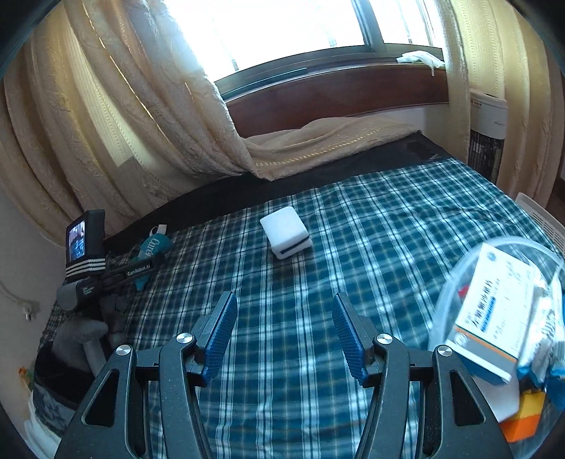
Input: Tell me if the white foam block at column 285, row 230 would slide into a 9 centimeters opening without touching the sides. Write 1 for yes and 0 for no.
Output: 1
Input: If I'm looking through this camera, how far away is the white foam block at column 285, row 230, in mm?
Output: roughly 250 millimeters
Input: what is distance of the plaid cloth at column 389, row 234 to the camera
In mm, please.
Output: roughly 231 millimeters
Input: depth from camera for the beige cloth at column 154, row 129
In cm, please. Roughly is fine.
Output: roughly 29 centimeters
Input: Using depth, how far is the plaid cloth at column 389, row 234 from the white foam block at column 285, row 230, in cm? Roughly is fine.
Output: roughly 12 centimeters
